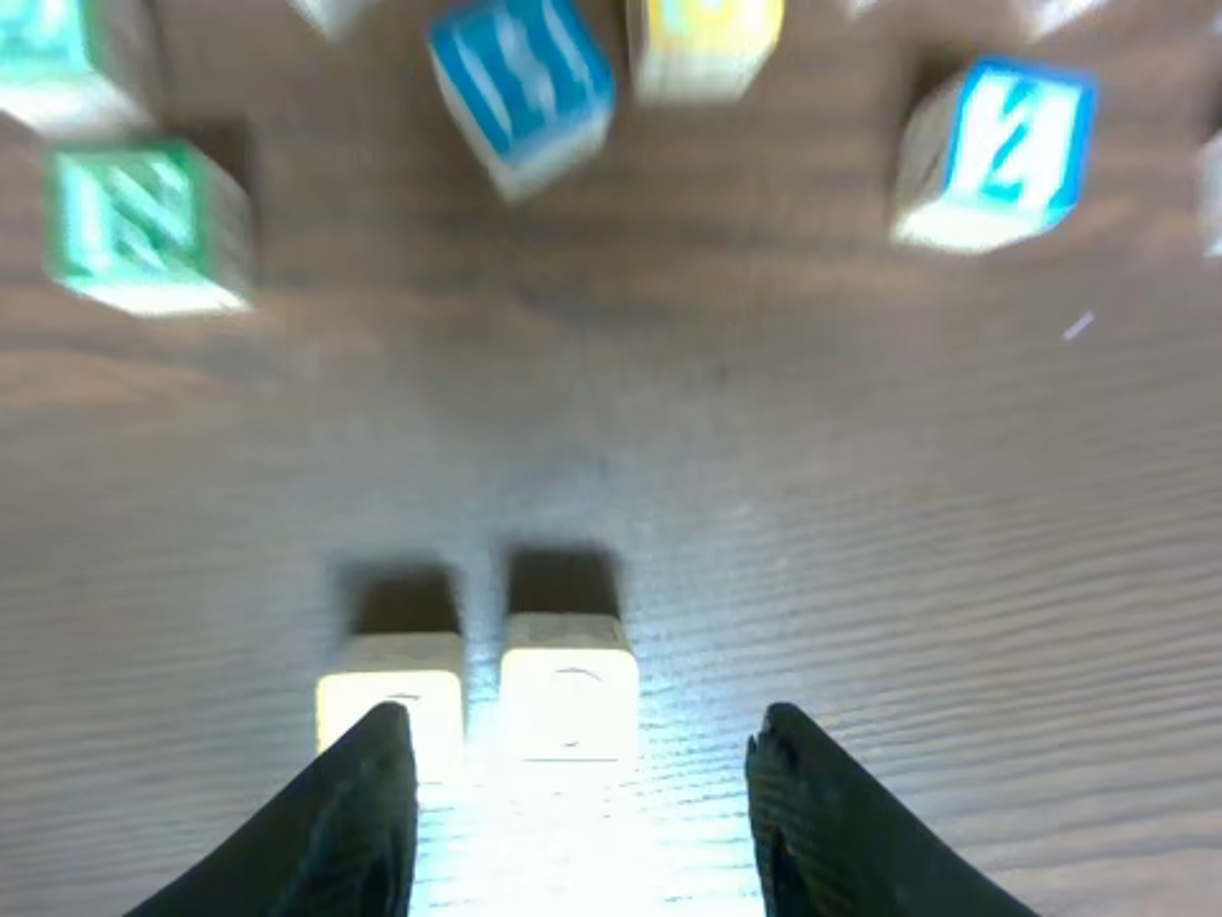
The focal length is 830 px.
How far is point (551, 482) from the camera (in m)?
0.20
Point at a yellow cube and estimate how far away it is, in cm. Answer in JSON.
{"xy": [675, 42], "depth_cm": 18.1}
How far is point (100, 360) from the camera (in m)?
0.19
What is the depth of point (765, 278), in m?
0.20
